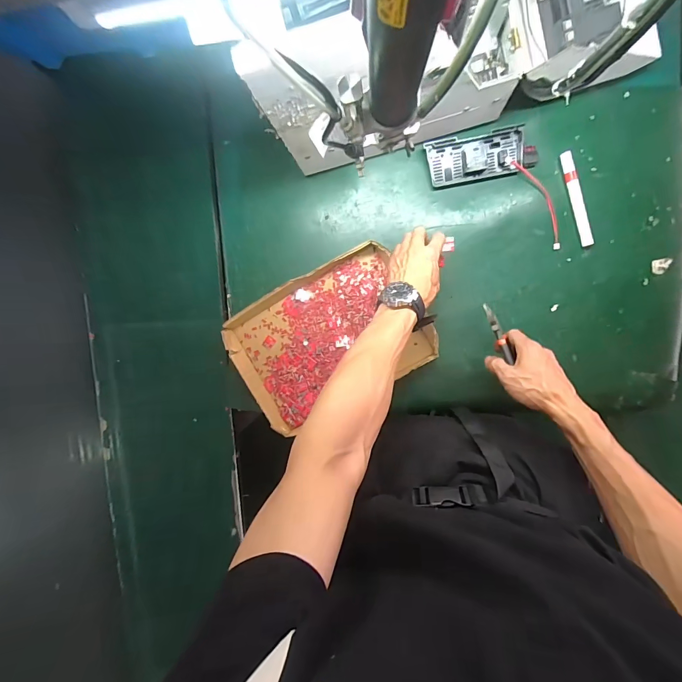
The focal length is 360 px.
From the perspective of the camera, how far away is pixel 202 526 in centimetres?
75.0

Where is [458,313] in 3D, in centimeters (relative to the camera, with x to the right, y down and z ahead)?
(20.3, -4.7, 62.1)

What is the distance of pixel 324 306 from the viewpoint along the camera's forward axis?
2.113 feet

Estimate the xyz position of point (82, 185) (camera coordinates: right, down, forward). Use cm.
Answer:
(-51.8, -31.0, 71.6)

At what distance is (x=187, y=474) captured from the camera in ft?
2.441

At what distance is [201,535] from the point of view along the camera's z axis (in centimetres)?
74.6

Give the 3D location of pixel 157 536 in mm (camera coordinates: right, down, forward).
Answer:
(-383, 407, 753)

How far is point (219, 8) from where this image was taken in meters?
0.322

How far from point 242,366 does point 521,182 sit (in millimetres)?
566

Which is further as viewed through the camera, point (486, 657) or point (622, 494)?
point (622, 494)

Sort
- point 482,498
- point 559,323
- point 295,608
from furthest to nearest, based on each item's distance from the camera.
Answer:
point 559,323, point 482,498, point 295,608

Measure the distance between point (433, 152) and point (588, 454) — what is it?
484 mm

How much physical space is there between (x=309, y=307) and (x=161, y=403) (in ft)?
1.210

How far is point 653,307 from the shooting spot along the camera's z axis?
577 millimetres

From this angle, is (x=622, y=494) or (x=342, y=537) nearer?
(x=342, y=537)

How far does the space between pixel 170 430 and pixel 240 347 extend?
0.245m

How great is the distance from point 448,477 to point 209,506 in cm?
55.8

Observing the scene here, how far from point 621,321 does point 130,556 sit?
1.036 meters

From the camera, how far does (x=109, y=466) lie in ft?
2.457

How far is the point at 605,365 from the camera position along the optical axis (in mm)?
587

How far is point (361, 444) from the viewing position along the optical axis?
0.367m

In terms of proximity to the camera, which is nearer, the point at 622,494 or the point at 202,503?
the point at 622,494

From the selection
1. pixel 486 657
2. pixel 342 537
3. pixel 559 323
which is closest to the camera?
pixel 486 657
